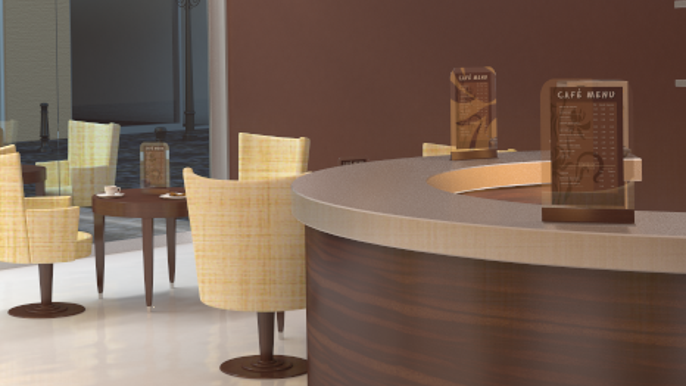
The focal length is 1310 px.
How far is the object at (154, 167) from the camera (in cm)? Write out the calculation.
Opposite edges: (154, 141), (154, 187)
Real size ≈ 30.1 cm
Size in the image = 187 - 141 = 46 px
Distance = focal length * real size / size in the image = 1310 * 30.1 / 46 = 857.2 cm
